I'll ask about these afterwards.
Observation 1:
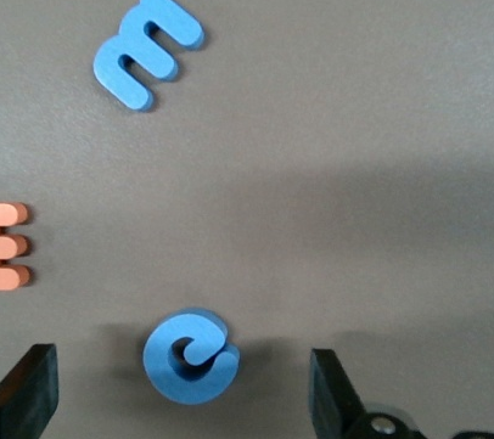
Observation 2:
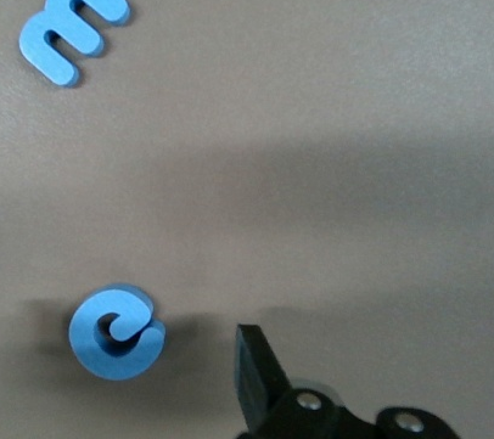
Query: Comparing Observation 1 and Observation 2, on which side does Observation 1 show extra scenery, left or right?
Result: left
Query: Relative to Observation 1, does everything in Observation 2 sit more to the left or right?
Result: left
